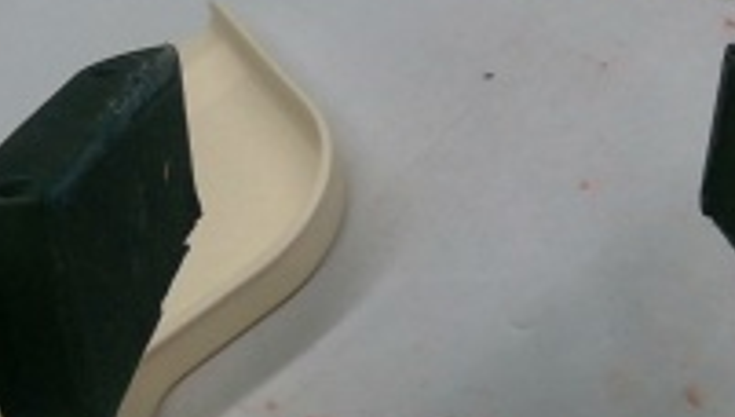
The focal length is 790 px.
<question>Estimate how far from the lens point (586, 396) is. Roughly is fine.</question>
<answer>16 centimeters</answer>
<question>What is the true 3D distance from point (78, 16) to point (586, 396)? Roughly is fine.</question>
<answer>21 centimeters</answer>
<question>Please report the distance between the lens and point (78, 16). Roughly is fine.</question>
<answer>28 centimeters</answer>
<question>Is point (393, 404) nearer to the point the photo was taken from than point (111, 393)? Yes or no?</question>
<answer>No</answer>
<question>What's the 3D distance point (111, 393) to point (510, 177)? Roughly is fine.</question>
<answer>12 centimeters</answer>
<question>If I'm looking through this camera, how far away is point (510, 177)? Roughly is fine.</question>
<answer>19 centimeters</answer>
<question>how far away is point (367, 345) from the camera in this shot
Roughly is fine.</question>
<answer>17 centimeters</answer>
